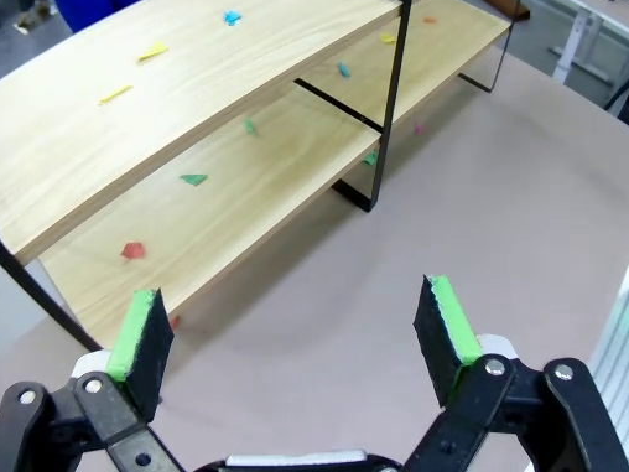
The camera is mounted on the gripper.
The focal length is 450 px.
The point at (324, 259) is 0.0 cm above the tabletop.
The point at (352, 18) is 34.0 cm above the tabletop.
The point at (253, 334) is 0.0 cm above the tabletop.
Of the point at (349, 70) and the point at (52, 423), the point at (52, 423) is higher.
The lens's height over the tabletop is 54.1 cm.
